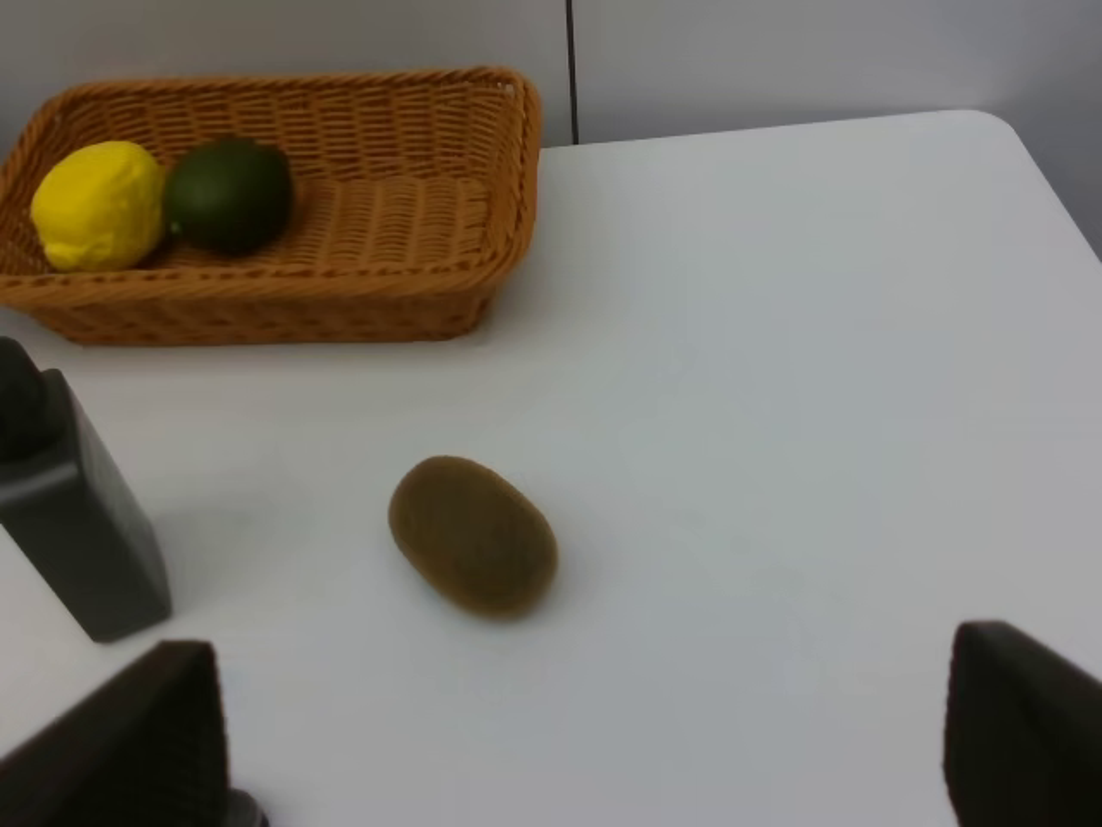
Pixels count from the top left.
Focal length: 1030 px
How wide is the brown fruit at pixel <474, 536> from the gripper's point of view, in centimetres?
Close to 5.3 cm.

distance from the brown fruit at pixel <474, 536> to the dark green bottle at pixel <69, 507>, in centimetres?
15.1 cm

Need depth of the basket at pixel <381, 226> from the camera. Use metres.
About 0.641 m.

